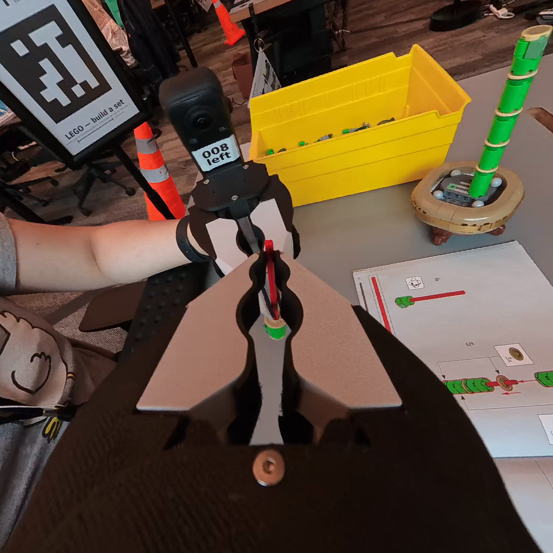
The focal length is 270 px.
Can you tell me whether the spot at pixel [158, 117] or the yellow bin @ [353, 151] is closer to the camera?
yellow bin @ [353, 151]

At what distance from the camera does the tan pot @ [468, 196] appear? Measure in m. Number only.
0.289

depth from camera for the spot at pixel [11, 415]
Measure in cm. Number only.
27.0

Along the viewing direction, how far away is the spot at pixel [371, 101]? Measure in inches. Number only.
19.1

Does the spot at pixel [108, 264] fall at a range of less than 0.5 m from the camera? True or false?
true

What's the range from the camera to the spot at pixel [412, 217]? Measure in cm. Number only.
36.1

